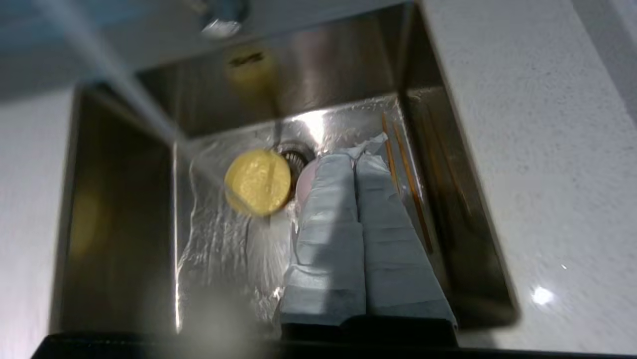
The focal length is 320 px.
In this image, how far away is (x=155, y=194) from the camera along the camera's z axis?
604mm

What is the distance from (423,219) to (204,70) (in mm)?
431

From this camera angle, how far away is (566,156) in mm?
318

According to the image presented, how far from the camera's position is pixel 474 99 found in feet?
1.18

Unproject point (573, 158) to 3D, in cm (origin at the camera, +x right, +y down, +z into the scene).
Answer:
(25.0, -2.2, 31.6)

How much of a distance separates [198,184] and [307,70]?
0.31 metres

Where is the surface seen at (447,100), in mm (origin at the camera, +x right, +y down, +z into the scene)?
(151, -95, 382)

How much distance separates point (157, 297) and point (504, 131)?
0.58 m

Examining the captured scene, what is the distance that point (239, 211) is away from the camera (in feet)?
2.00

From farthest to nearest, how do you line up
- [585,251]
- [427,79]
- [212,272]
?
1. [212,272]
2. [427,79]
3. [585,251]

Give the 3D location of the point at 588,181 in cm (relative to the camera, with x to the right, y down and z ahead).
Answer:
(25.9, 0.1, 30.7)

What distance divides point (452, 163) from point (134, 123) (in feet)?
1.79

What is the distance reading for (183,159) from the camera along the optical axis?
66.6cm

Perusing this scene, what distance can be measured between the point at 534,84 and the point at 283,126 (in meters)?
0.43

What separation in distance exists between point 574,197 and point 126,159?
2.076 feet

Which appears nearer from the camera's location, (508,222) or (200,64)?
(508,222)

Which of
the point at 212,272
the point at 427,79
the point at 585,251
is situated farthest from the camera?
the point at 212,272

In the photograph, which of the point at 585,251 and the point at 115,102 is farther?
the point at 115,102

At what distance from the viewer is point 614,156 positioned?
1.013 ft

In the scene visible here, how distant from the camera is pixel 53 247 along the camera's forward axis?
41.8 centimetres

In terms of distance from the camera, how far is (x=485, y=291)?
0.36m

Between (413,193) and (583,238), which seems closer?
(583,238)

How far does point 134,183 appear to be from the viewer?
56.0cm
